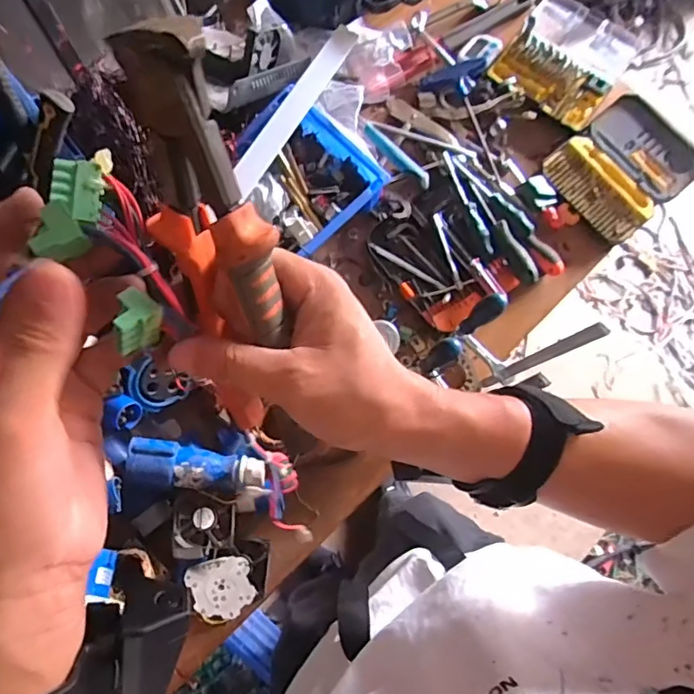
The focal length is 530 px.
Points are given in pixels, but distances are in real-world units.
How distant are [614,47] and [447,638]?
42.82 inches

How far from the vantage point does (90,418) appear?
227mm

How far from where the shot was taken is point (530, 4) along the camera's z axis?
1039 millimetres

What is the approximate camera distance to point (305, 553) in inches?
30.26

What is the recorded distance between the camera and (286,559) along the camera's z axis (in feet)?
2.48

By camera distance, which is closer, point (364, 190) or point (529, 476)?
point (529, 476)

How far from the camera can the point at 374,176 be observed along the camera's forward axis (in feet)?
2.75

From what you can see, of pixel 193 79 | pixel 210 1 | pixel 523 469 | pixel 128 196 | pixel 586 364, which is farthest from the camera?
pixel 586 364

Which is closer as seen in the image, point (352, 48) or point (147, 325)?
point (147, 325)

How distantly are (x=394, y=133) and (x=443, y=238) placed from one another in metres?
0.21

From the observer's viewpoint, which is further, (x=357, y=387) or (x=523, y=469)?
(x=523, y=469)

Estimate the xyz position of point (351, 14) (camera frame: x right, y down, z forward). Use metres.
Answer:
(0.004, -0.567, 0.944)

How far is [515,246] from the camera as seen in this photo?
2.821 feet

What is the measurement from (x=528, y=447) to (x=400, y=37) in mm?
879

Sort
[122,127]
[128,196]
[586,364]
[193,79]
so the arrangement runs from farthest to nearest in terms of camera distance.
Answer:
[586,364] > [122,127] > [128,196] > [193,79]

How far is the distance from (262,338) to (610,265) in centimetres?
182.6

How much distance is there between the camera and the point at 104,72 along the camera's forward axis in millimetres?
802

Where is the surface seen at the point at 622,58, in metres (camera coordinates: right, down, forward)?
(0.495, -0.518, 1.032)

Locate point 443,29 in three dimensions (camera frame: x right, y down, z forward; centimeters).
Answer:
(17.0, -57.2, 101.0)

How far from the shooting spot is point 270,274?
0.740 feet

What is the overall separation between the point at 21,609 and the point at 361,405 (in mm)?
149

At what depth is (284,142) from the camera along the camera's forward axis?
2.673 ft
